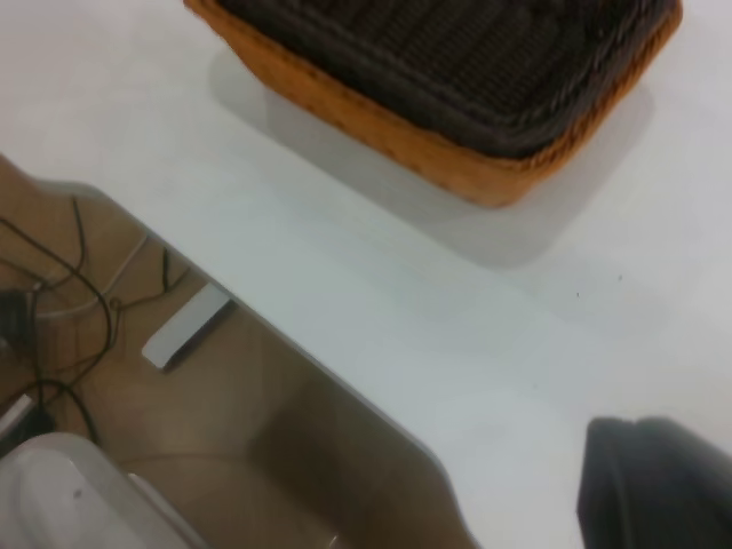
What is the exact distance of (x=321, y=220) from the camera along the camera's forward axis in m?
0.49

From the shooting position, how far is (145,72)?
56.1 cm

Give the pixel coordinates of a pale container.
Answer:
(69,491)

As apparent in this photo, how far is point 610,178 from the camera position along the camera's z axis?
0.48m

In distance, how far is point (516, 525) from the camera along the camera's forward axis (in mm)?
401

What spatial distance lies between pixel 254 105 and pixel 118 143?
0.353 feet

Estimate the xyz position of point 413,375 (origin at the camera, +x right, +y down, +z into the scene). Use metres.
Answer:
(0.034, 0.061, 0.441)

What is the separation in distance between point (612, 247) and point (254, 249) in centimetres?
24.3

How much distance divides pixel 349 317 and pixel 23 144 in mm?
296

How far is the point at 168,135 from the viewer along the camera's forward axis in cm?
53.3

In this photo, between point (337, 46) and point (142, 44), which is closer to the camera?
point (337, 46)

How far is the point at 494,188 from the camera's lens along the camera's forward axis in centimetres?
43.1

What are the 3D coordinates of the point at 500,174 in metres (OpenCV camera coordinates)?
(0.082, -0.062, 0.406)

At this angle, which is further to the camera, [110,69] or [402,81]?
[110,69]

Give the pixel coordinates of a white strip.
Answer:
(187, 325)

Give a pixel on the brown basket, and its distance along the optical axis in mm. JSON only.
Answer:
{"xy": [400, 133], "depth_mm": 432}

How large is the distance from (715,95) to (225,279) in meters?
0.37

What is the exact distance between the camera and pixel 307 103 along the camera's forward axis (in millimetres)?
509

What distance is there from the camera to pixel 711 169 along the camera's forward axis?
481 millimetres
